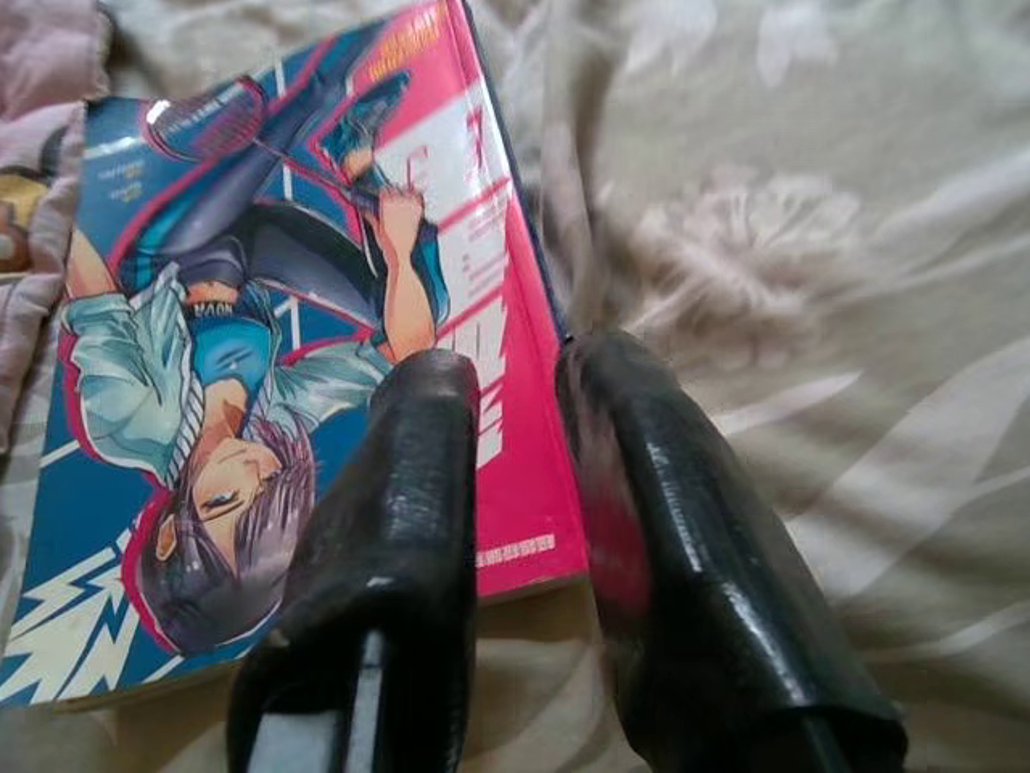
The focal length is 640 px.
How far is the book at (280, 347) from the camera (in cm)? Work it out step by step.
True size ≈ 14.5 cm
Endpoints: (52, 406), (545, 279)
Size in the image = √((545 - 52)² + (406 - 279)²) = 509 px
Distance = focal length · true size / size in the image = 640 · 14.5 / 509 = 18.2 cm
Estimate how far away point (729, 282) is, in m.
0.153
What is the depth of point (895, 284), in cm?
14.2
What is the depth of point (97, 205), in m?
0.217
